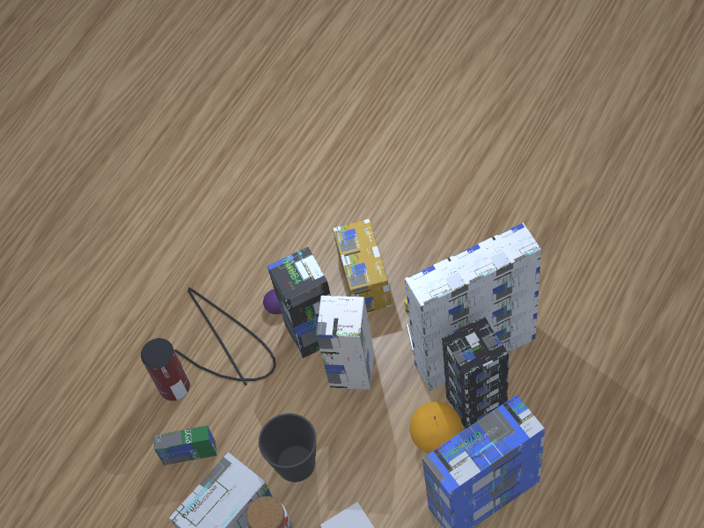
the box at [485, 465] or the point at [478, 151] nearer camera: box at [485, 465]
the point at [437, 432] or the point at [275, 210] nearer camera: point at [437, 432]
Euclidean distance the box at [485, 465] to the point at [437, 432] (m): 0.19
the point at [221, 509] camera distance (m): 1.92
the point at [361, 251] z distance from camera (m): 2.10
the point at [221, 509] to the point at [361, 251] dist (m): 0.48
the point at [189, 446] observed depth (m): 1.99
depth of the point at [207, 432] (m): 1.98
